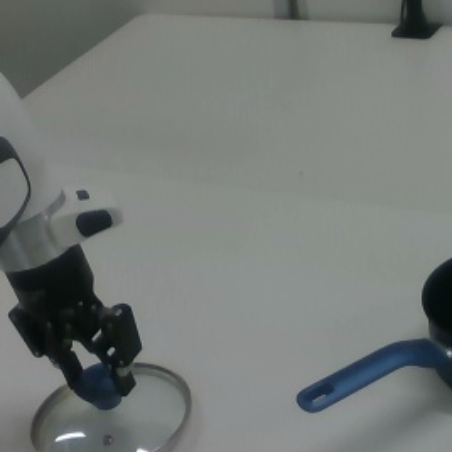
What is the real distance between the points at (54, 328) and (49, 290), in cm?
6.7
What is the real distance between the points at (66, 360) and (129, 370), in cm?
7.5
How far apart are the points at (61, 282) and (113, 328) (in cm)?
6.5
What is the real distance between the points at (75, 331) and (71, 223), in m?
0.117
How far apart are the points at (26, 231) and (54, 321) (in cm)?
12.6
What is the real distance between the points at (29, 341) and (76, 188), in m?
0.183
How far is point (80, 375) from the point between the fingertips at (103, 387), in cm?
3.2
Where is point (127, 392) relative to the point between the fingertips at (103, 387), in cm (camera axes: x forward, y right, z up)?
-2.5, 2.8, -0.2
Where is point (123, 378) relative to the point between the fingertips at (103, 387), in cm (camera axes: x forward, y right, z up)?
-3.7, 2.6, 1.4
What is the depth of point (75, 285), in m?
0.962
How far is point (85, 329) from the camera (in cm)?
99.1
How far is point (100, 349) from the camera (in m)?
0.996
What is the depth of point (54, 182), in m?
0.935
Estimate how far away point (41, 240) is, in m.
0.921
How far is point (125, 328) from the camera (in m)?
0.985
